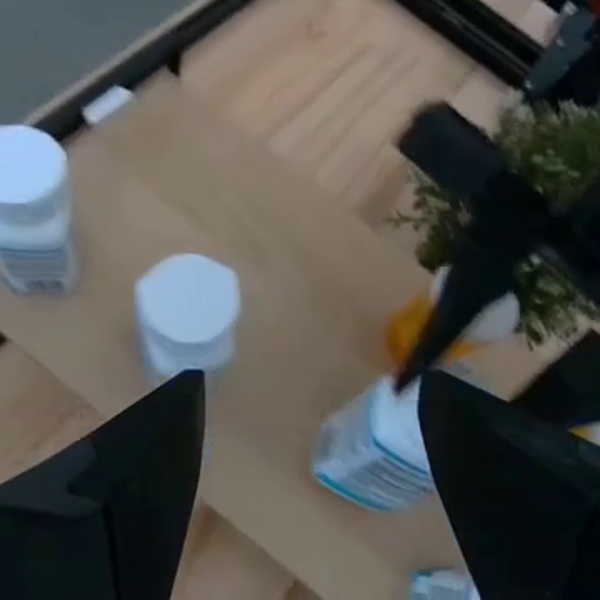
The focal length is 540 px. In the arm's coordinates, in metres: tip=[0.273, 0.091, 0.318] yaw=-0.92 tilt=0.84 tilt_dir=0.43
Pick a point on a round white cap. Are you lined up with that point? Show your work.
Round white cap: pixel (187, 289)
Spot straight below the gripper: (205, 503)
Error right in the picture ~ -0.022 m
Error up in the picture ~ 0.073 m
Picture right, in the arm's axes = (cos(yaw), sin(yaw)) = (cos(-0.92), sin(-0.92)) = (0.606, -0.796)
Picture up, in the arm's axes = (-sin(yaw), cos(yaw)) = (0.796, 0.606)
Move = error right * picture right + error up * picture up = -0.022 * (0.606, -0.796) + 0.073 * (0.796, 0.606) = (0.045, 0.062) m
Goal = tip + move = (0.273, 0.091) + (0.045, 0.062) = (0.318, 0.153) m
Distance to move = sqrt(0.045**2 + 0.062**2) = 0.077 m
Lined up (within 0.02 m)? 0.077 >= 0.02, so no
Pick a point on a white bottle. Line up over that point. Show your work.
White bottle: pixel (12, 157)
Spot straight below the gripper: (205, 503)
Error right in the picture ~ -0.099 m
Error up in the picture ~ 0.122 m
Picture right, in the arm's axes = (cos(yaw), sin(yaw)) = (cos(-0.92), sin(-0.92)) = (0.606, -0.796)
Picture up, in the arm's axes = (-sin(yaw), cos(yaw)) = (0.796, 0.606)
Move = error right * picture right + error up * picture up = -0.099 * (0.606, -0.796) + 0.122 * (0.796, 0.606) = (0.037, 0.153) m
Goal = tip + move = (0.273, 0.091) + (0.037, 0.153) = (0.310, 0.244) m
Distance to move = sqrt(0.037**2 + 0.153**2) = 0.157 m
Lined up to begin with (within 0.02 m)? 0.157 >= 0.02, so no
